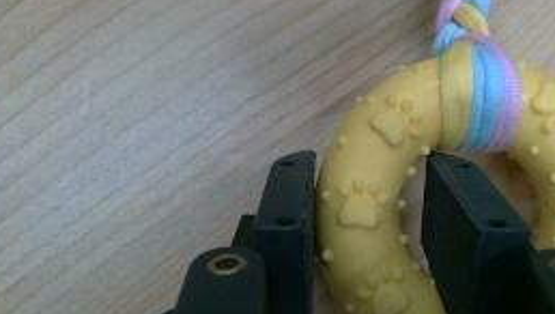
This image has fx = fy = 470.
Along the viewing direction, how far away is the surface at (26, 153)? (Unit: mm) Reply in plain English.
In camera coordinates, the surface at (26, 153) has a depth of 126 millimetres.
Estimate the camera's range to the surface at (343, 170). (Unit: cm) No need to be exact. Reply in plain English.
The depth of the surface at (343, 170) is 9 centimetres.
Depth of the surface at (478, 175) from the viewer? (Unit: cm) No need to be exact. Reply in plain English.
The distance from the camera to the surface at (478, 175) is 8 centimetres.
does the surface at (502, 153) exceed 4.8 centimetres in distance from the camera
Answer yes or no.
Yes.
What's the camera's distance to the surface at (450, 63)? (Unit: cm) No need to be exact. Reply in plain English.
The z-distance from the camera to the surface at (450, 63) is 9 centimetres.
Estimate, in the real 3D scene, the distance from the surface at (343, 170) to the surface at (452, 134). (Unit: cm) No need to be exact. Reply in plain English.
Measured point to point, the surface at (343, 170) and the surface at (452, 134) are 2 centimetres apart.
